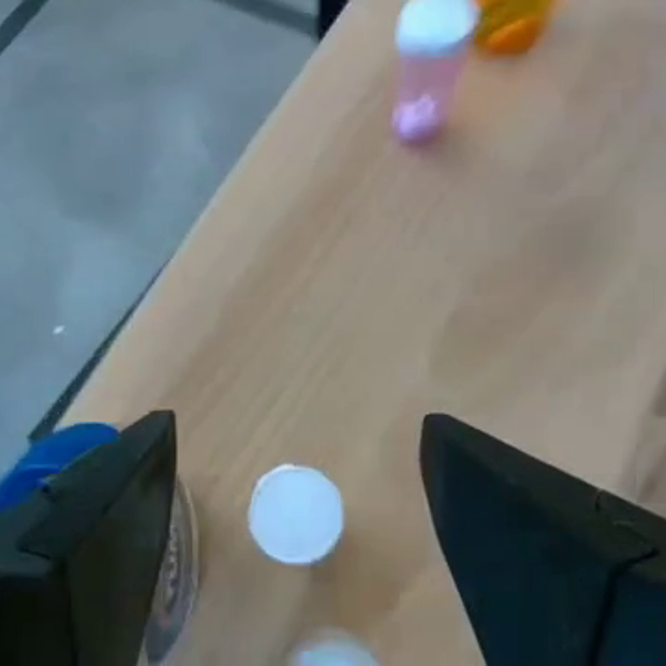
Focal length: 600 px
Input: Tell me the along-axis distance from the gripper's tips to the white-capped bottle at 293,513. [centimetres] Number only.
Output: 4.1
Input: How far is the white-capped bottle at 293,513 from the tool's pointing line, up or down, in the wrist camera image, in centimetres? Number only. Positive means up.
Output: -4.5
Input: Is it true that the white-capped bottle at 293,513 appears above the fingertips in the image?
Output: no
